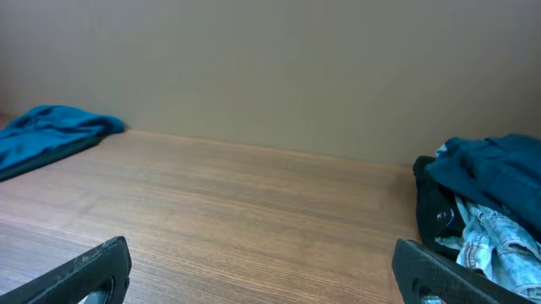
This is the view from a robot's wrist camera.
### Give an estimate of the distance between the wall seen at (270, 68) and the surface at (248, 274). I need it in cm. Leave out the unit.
40.9

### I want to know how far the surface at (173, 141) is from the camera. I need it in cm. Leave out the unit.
67.2

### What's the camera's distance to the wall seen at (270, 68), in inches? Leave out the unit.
22.7

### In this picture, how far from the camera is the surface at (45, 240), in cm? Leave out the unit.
36.0

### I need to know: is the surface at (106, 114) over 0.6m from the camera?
Yes

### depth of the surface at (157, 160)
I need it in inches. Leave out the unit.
22.8

